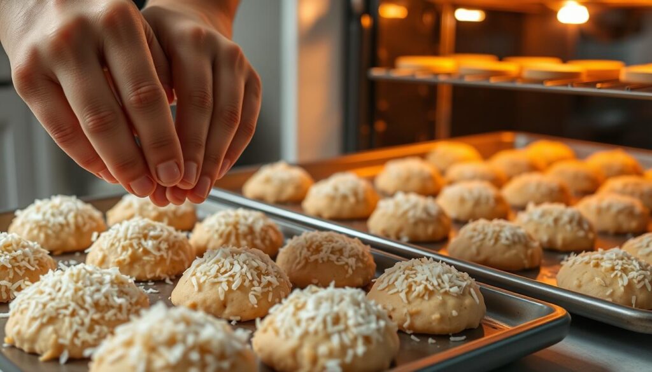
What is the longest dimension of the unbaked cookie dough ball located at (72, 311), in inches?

~2.5 inches

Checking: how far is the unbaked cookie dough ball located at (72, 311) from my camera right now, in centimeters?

~48.2 centimeters

